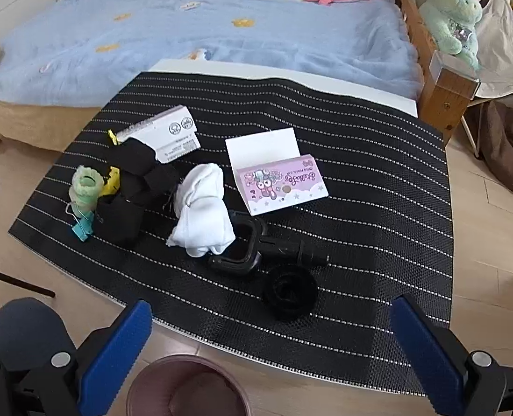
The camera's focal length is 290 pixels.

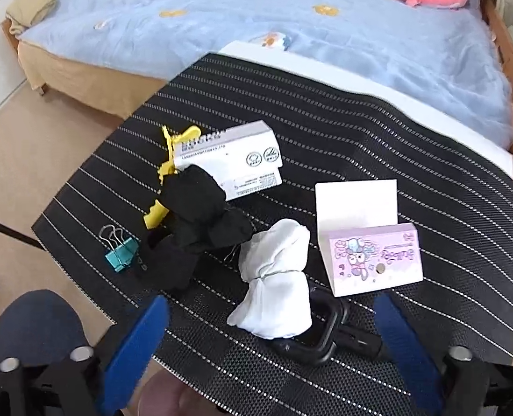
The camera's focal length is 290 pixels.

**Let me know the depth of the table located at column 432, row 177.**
219 mm

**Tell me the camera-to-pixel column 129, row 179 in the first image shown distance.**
198 mm

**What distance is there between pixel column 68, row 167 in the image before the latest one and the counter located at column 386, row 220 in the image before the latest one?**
329 mm

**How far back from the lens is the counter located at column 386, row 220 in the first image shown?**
218 mm

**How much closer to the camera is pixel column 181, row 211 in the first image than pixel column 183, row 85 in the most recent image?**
118 mm

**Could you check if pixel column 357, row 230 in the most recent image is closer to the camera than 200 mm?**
yes

